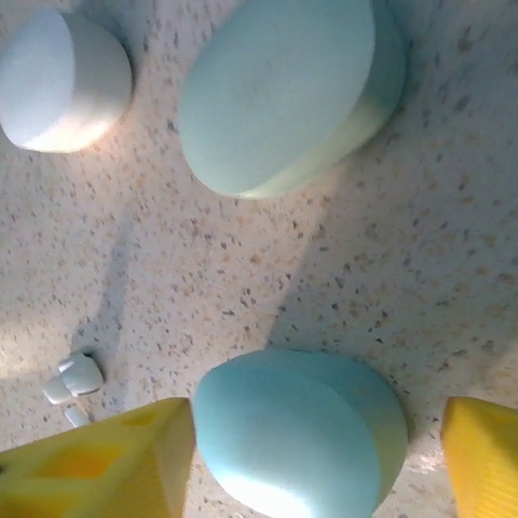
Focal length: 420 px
Compared with panning left, does panning the camera right carry less or more chance of the earbuds seen at (75, 383) blocking the middle of the view? Return JSON. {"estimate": "less"}
Should the camera swing right or left to bring the white pebble case seen at (63, 81) toward the centre of the view? Return JSON. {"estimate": "left"}
Compared with panning left, does panning the camera right carry more or less chance of the earbuds seen at (75, 383) blocking the middle of the view? Return JSON. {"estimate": "less"}
